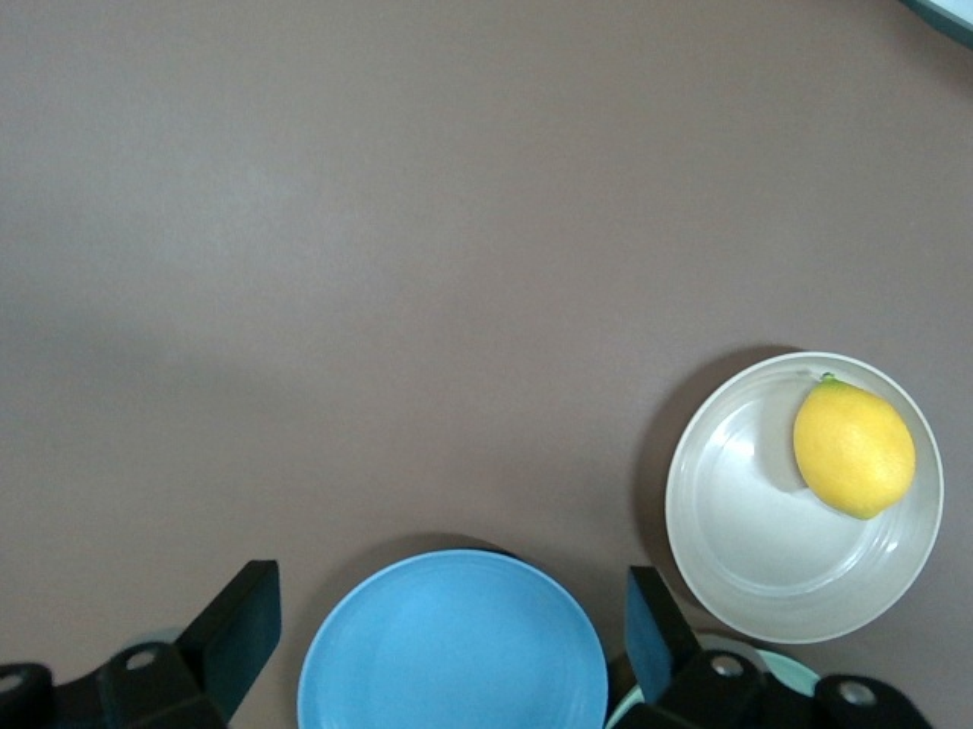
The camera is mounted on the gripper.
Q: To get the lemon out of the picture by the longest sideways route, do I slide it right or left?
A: Left
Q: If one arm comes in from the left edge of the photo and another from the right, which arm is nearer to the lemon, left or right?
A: Right
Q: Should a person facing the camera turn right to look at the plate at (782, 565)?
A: No
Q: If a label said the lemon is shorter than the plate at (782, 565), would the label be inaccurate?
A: No
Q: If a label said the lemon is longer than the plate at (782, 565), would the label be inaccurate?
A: Yes
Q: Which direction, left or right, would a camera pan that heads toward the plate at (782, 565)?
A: Right
